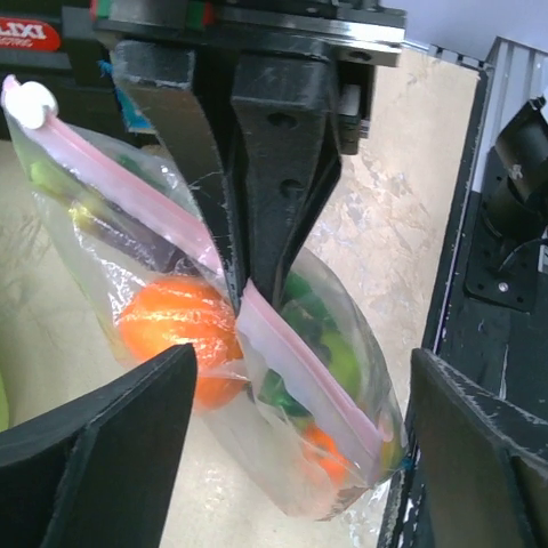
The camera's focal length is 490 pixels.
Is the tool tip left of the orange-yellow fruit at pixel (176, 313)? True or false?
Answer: False.
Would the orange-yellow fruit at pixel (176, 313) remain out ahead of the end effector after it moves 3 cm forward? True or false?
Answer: True.
